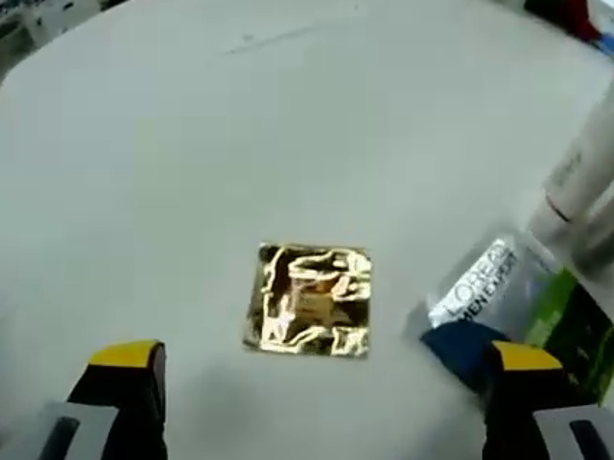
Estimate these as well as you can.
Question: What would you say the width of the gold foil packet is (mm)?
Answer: Around 64 mm across.

